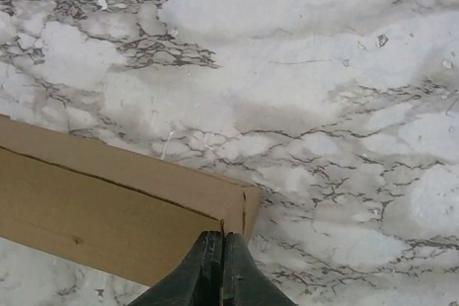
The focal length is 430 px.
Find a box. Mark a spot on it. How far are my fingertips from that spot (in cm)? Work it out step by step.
Where the fingertips would meet: at (224, 242), depth ≈ 14.9 cm
Box: at (87, 200), depth ≈ 18.6 cm
Forward = object depth − fingertip depth = 18.6 − 14.9 = 3.7 cm
Right of the fingertips ≈ -6.1 cm
Down from the fingertips ≈ -1.3 cm
Distance = √(forward² + right² + down²) = √(3.7² + (-6.1)² + (-1.3)²) = 7.3 cm
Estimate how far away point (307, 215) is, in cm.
26.7
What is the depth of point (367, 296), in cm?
26.2
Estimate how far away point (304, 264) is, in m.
0.267
